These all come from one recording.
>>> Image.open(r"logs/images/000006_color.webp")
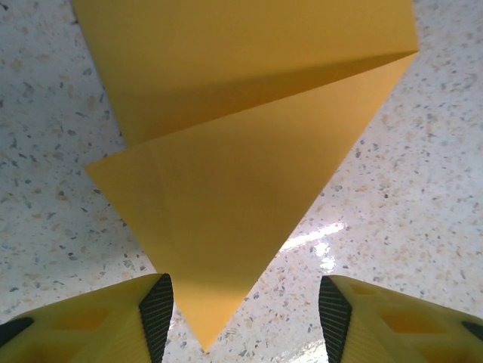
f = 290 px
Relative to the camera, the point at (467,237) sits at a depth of 0.163 metres.
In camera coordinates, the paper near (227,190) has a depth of 0.118 metres.
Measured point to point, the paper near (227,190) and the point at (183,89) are 0.042 metres apart.
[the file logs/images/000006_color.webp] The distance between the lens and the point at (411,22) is 0.134 metres.
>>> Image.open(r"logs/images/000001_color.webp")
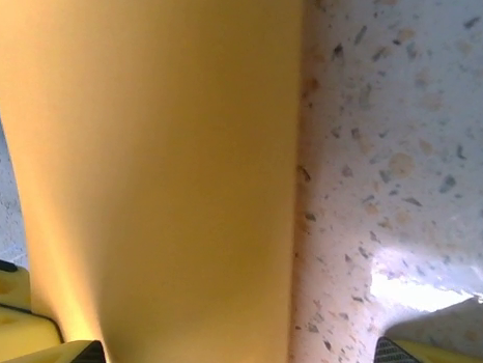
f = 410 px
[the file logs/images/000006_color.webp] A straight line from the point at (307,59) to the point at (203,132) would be 0.052 metres long.
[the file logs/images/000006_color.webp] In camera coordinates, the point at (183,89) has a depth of 0.111 metres.
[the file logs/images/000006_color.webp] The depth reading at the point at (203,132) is 0.113 metres.
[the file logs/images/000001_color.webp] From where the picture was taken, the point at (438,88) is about 0.070 metres away.
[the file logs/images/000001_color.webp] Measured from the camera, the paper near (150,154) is 0.076 metres away.
